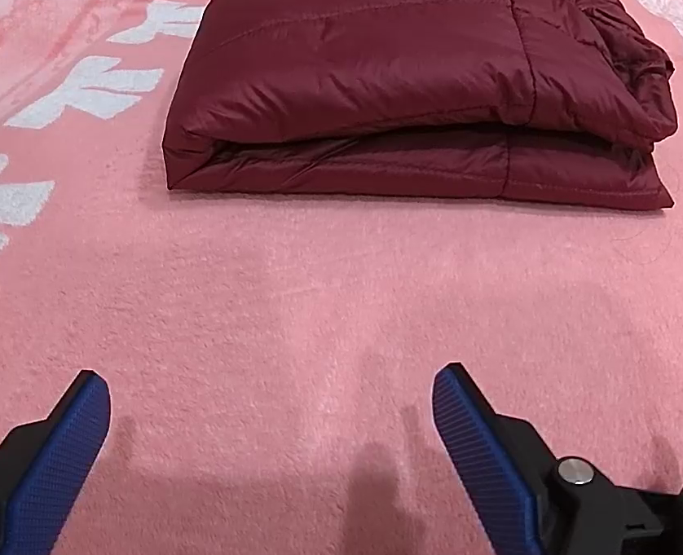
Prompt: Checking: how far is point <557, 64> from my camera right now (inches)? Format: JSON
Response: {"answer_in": 7.3}

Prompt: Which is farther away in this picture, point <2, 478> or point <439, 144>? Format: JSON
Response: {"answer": "point <439, 144>"}

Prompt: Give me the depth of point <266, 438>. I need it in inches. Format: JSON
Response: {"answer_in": 5.5}

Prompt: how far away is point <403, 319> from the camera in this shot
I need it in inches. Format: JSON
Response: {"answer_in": 6.9}

